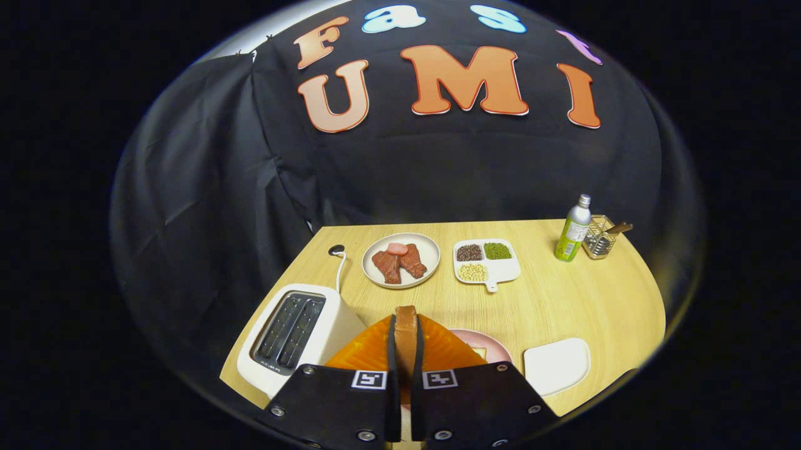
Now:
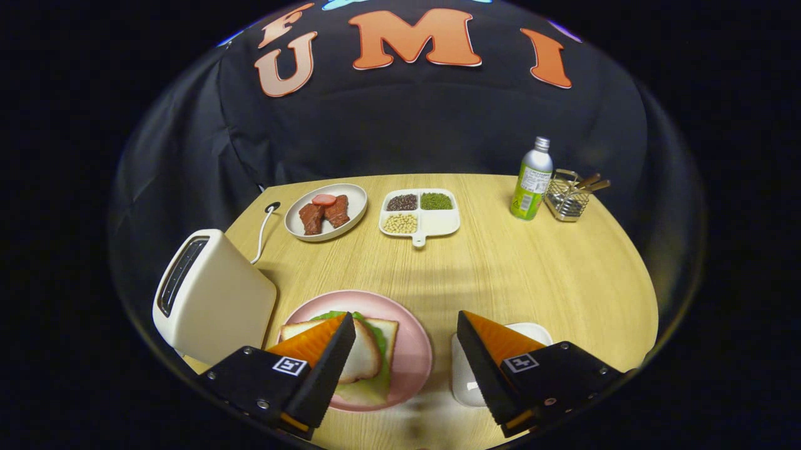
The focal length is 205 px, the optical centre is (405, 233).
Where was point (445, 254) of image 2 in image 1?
[510, 295]
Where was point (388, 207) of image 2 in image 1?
[458, 257]
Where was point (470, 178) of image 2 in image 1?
[517, 224]
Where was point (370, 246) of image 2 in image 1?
[449, 292]
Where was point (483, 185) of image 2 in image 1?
[530, 231]
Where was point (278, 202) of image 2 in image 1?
[340, 245]
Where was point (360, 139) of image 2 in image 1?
[416, 184]
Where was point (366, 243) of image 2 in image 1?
[445, 289]
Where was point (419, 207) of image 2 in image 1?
[485, 257]
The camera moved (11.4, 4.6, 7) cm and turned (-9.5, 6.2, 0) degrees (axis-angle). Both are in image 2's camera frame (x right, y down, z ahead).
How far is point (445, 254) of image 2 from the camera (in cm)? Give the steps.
In image 1: (510, 295)
Lens distortion: too large to triangulate
Estimated depth ≈ 35.0 cm
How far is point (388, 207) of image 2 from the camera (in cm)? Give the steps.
In image 1: (458, 257)
Lens distortion: small
With the camera's turn undone = (458, 257) rotated by (9.5, -6.2, 0) degrees = (435, 223)
Parallax in x = 435 - 388 = 47 px
Pixels from centre = 435 - 405 = 30 px
Depth = (focal length × move right - pixels from centre × move ahead) / parallax = (205 × 11.4 - 30 × 7) / 47 = (2337 - 210) / 47 = 2127 / 47 = 45.3 cm
